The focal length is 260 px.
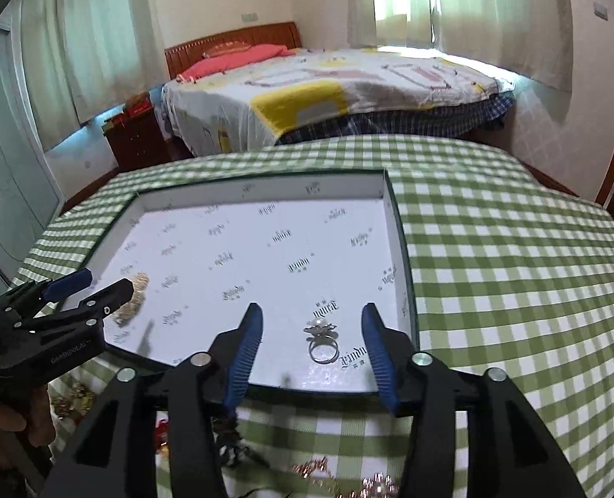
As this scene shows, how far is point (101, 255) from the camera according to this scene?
0.800 ft

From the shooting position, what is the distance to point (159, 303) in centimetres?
20.6

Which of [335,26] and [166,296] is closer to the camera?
[166,296]

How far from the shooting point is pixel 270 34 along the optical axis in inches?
75.91

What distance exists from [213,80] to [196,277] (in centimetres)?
140.8

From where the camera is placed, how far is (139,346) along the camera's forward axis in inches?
6.95

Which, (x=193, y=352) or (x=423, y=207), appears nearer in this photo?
(x=193, y=352)

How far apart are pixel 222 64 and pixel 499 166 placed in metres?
1.971

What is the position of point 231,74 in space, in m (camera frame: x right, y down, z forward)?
(-0.447, -1.016, 1.222)

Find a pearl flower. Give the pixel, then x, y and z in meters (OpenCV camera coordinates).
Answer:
[323, 341], at (0.011, 0.063, 0.168)

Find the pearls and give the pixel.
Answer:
[134,296]

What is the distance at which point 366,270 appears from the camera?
0.205m

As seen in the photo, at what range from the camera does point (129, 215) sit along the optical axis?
29.2 centimetres

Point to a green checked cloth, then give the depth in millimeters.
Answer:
[503,269], 183 millimeters

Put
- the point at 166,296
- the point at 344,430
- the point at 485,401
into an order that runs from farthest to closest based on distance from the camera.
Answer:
the point at 166,296
the point at 344,430
the point at 485,401

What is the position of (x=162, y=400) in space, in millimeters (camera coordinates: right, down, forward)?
(-46, 48, 62)

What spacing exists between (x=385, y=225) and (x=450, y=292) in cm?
9.0

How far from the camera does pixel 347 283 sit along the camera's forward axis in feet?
0.653

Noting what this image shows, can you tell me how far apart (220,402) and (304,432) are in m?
0.095

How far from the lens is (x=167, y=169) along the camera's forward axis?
0.484 m
